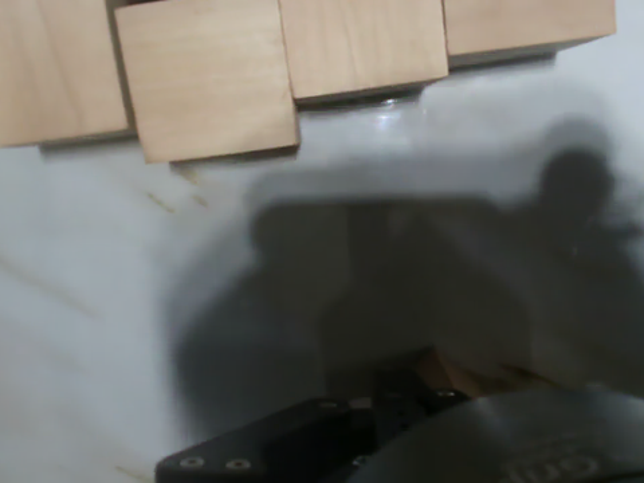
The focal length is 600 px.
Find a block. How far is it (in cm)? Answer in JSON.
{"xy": [205, 59], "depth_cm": 18.7}
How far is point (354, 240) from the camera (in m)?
0.243
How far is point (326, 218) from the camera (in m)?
0.242
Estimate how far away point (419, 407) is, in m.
0.126
